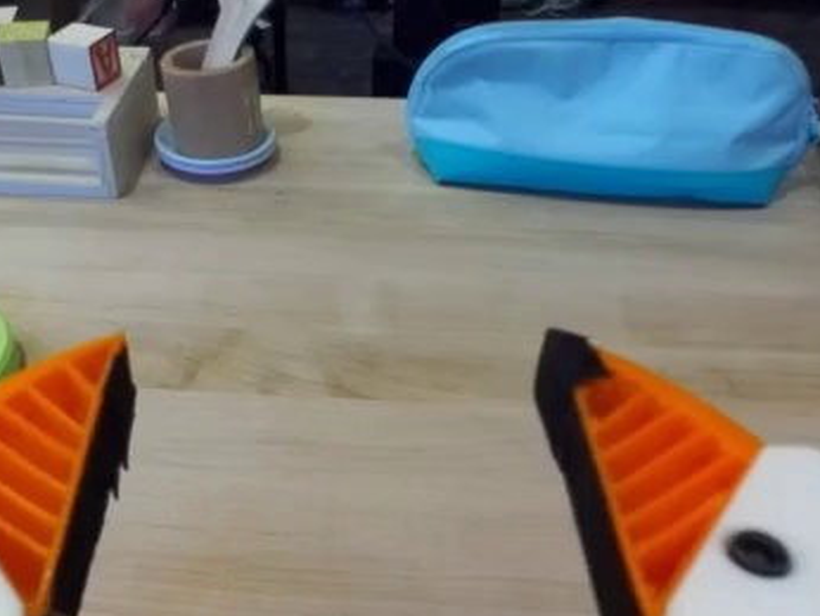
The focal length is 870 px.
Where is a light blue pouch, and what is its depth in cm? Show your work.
Position in the image: (626, 107)
Endpoints: (607, 194), (623, 20)
Size in the image = √((623 − 607)² + (194 − 20)²) = 175 px
True size ≈ 10.0 cm
Distance from the camera = focal length × true size / size in the image = 870 × 10.0 / 175 = 49.7 cm
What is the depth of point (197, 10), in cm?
279.8
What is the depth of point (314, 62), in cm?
280.1
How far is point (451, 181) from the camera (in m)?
0.54
